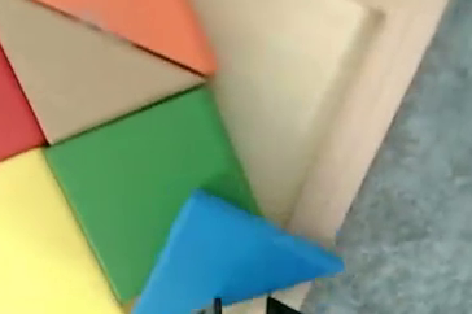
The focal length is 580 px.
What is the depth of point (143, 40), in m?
0.112
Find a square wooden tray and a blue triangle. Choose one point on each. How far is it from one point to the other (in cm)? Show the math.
Square wooden tray: at (401, 40), depth ~ 11.2 cm
Blue triangle: at (231, 256), depth ~ 12.0 cm
Offset in the image plane ~ 5.3 cm
Depth offset = 12.0 - 11.2 = 0.8 cm
Total distance = sqrt(offset in the image plane**2 + depth offset**2) = sqrt(5.3**2 + 0.8**2) = 5.4 cm
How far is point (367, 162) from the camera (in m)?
0.119
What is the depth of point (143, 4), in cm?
11.0
